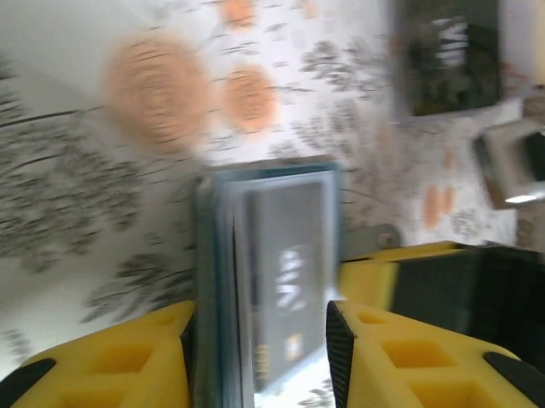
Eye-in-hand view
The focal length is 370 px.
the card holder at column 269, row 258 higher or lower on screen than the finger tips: higher
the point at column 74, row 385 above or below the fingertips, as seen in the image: below
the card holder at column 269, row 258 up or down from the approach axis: down
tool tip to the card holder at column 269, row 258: 59 millimetres
